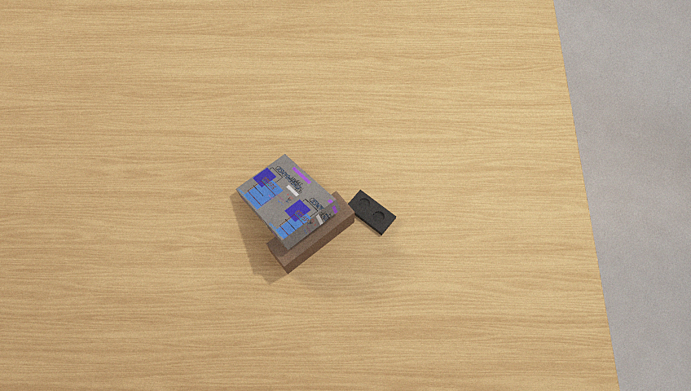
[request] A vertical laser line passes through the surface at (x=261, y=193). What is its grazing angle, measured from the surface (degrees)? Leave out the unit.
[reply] 65
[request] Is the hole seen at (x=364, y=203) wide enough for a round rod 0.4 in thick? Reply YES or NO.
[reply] YES.
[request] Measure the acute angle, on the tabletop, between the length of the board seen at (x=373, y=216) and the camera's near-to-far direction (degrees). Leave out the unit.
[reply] 50
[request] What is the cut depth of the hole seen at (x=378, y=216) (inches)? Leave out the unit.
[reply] 0.2
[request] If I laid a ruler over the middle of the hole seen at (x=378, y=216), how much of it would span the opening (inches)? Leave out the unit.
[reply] 0.7
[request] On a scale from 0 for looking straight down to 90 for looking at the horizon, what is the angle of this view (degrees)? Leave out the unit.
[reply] 22
